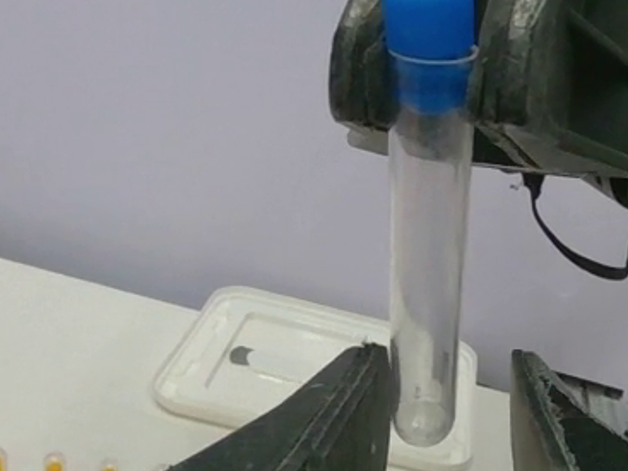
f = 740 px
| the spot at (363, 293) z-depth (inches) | 33.0 |
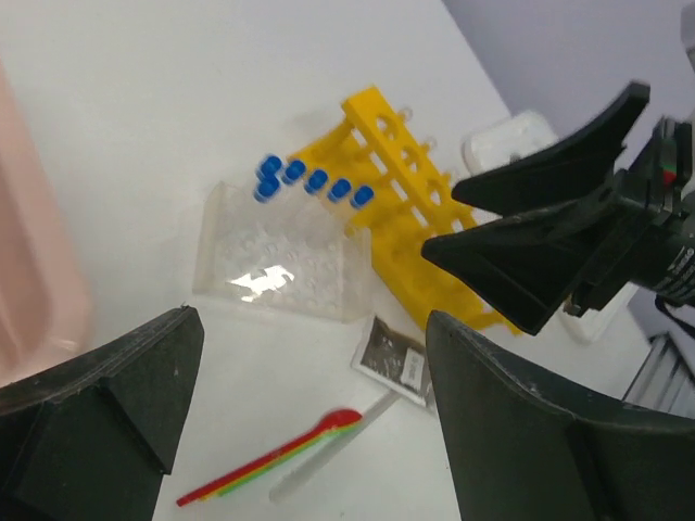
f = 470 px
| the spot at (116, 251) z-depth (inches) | 12.1 |
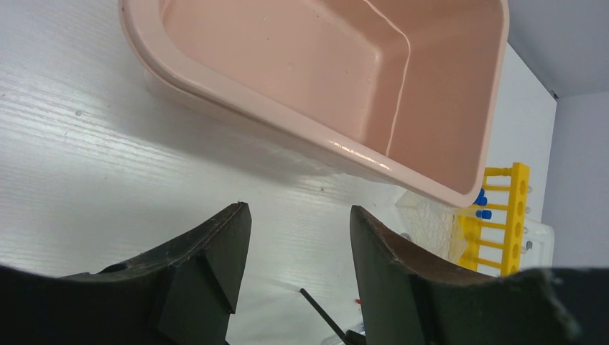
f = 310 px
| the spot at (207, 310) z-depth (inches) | 3.6 |
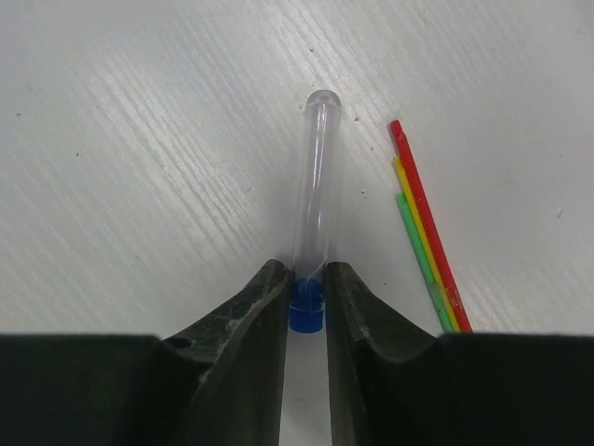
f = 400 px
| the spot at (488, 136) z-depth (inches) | 5.5 |
